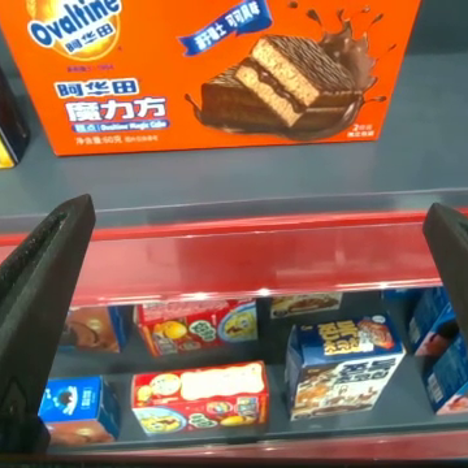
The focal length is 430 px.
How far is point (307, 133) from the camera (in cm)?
22.8
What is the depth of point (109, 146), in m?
0.23
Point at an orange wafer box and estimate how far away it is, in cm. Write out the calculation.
Location: (204, 72)
Edge pixels: (24, 78), (397, 78)
Apparent size = 397 - 24 = 373 px
Actual size ≈ 17.5 cm
Distance = focal length · actual size / apparent size = 430 · 17.5 / 373 = 20.2 cm
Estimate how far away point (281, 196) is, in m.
0.21
